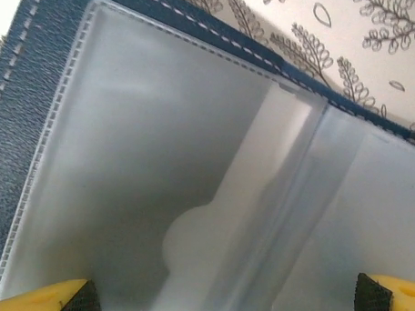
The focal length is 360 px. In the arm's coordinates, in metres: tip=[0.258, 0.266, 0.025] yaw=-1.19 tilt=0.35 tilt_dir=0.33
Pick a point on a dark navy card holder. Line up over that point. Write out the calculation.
Dark navy card holder: at (21, 114)
Going straight down, the gripper lands at: (226, 279)
Gap right in the image ~ -0.056 m
Gap up in the image ~ 0.048 m
Image right, in the arm's axes = (cos(yaw), sin(yaw)) = (cos(-1.19), sin(-1.19)) = (0.372, -0.928)
Image up, in the arm's axes = (-sin(yaw), cos(yaw)) = (0.928, 0.372)
Move = gap right * image right + gap up * image up = -0.056 * (0.372, -0.928) + 0.048 * (0.928, 0.372) = (0.024, 0.070) m
Goal = tip + move = (0.258, 0.266) + (0.024, 0.070) = (0.282, 0.336) m
Length of the move = sqrt(0.024**2 + 0.070**2) = 0.074 m
Lined up before moving (within 0.02 m)? 0.074 >= 0.02, so no
